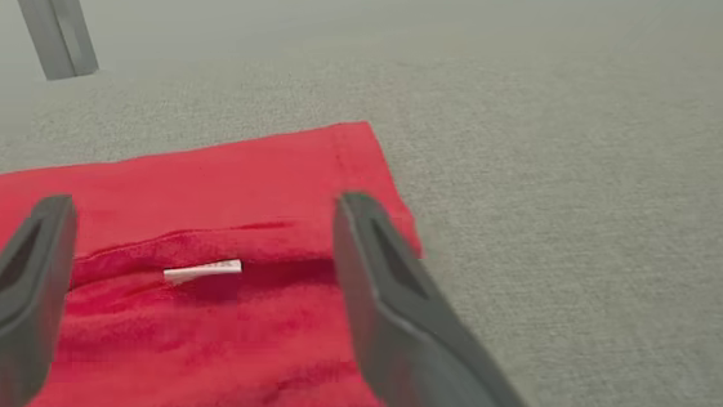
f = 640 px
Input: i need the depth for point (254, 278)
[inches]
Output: Somewhere near 8.9 in.
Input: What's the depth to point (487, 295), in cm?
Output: That's 24.2 cm.
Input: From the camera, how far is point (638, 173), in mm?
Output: Point (638, 173) sits about 298 mm away.
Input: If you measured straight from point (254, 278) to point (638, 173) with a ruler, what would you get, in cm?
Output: Looks like 17.0 cm.
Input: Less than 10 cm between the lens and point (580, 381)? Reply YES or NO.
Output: NO.
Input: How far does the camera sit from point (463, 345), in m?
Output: 0.081 m, roughly.
